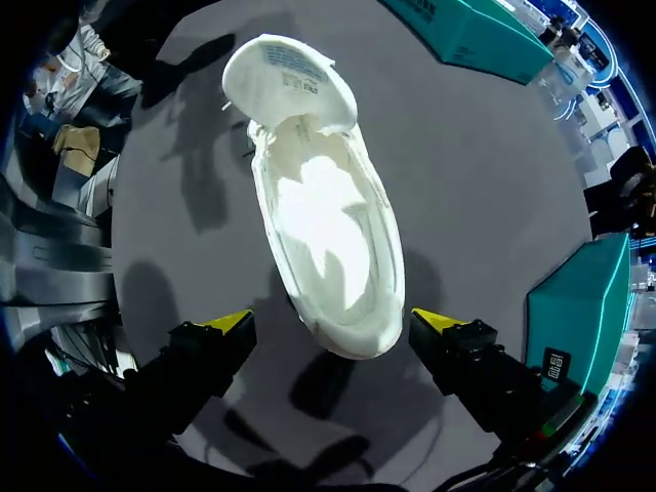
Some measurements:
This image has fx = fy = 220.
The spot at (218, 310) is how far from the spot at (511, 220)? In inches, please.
15.3
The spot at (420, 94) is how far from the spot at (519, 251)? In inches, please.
10.4
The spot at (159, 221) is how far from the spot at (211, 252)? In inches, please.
3.9
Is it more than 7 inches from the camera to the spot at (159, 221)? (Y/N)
Y
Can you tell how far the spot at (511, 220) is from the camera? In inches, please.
8.9
